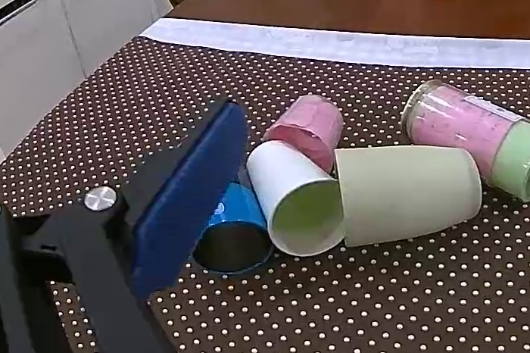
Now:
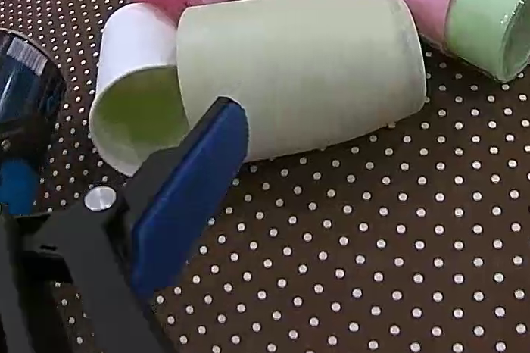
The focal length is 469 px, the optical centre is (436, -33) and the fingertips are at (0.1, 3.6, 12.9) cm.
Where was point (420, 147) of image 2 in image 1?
[473, 239]
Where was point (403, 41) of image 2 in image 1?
[470, 175]
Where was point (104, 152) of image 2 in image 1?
[275, 240]
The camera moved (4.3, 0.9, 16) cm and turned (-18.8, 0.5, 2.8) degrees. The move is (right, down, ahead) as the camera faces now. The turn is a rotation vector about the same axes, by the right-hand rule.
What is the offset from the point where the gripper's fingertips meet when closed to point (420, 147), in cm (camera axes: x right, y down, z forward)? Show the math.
Match in image 1: (473, 239)
Lens distortion: too large to triangulate
Estimated depth ~ 22.6 cm
Right of the camera ~ -0.8 cm
Down from the camera ~ 9.1 cm
Offset = (right, down, depth) - fingertips = (-0.8, 9.1, 22.6) - (0.1, 3.6, 12.9) = (-0.9, 5.5, 9.7) cm
Between the fingers? no
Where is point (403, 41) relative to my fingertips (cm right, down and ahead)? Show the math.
Match in image 1: (470, 175)
Lens distortion: too large to triangulate
Estimated depth ~ 20.4 cm
Right of the camera = (x - centre x) * depth / focal length = (403 - 436) * 20.4 / 469 = -1.4 cm
Down from the camera = (y - centre y) * depth / focal length = (41 - (-33)) * 20.4 / 469 = 3.2 cm
Offset = (right, down, depth) - fingertips = (-1.4, 3.2, 20.4) - (0.1, 3.6, 12.9) = (-1.5, -0.4, 7.5) cm
Between the fingers? no
